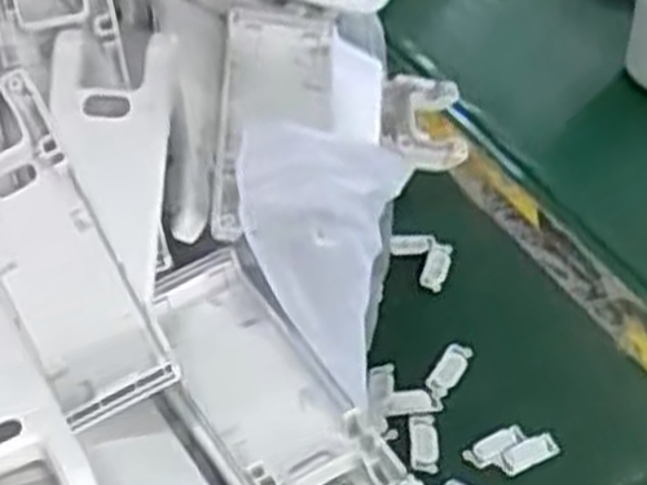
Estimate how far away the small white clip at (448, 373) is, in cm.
34.8
